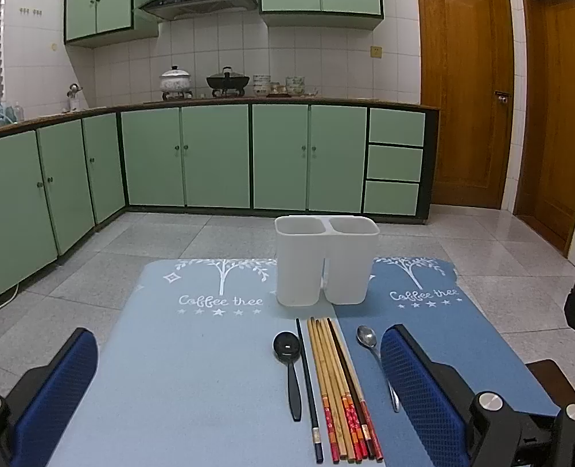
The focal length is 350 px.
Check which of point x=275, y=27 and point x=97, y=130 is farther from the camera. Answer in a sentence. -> Seen from the camera, of point x=275, y=27 and point x=97, y=130 the further one is point x=275, y=27.
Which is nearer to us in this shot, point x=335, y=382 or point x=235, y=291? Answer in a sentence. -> Comparing point x=335, y=382 and point x=235, y=291, the smaller distance from the camera belongs to point x=335, y=382.
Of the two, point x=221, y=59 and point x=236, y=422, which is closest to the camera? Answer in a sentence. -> In this photo, of point x=221, y=59 and point x=236, y=422, the one closer to the camera is point x=236, y=422.
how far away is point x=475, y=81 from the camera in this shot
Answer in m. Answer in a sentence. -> Point x=475, y=81 is at a depth of 2.4 m.
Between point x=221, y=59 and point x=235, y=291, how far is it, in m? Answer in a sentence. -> Going straight from point x=235, y=291 to point x=221, y=59 covers 2.4 m.
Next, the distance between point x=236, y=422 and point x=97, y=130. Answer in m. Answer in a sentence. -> The distance separating point x=236, y=422 and point x=97, y=130 is roughly 2.1 m.
